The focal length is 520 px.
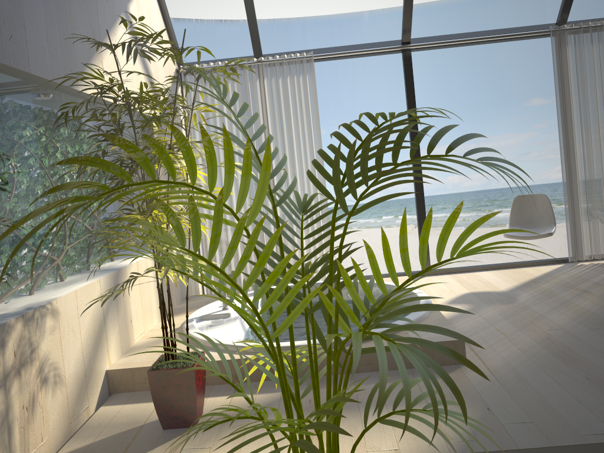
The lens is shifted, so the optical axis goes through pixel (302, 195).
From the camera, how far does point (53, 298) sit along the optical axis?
7.46 feet

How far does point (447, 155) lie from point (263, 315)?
1.79 ft

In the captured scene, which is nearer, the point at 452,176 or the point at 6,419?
the point at 6,419

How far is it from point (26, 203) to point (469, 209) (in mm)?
13776

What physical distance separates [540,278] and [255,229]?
395cm

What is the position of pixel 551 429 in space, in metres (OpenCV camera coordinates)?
(0.91, 0.86, 1.91)

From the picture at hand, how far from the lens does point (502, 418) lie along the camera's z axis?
202 cm

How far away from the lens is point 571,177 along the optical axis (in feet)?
15.2

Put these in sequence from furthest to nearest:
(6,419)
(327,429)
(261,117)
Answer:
(261,117), (6,419), (327,429)

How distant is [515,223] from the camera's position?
444 centimetres

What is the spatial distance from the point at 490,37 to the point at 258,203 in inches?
164

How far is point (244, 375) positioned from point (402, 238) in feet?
6.30

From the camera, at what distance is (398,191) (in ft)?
49.0

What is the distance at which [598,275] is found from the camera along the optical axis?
416cm

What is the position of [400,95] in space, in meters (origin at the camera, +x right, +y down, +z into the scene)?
(2.81, -2.84, 14.82)

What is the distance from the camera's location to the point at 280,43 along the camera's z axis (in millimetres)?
14749

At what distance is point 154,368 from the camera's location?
86.0 inches

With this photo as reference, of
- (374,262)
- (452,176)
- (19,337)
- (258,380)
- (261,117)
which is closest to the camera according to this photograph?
(374,262)

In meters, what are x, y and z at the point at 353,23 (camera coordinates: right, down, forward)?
(1.47, -4.87, 14.85)

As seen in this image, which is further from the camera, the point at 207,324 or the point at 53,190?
the point at 207,324

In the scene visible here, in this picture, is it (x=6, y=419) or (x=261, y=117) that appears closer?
(x=6, y=419)

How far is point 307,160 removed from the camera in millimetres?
4642

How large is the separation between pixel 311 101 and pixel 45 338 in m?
3.13
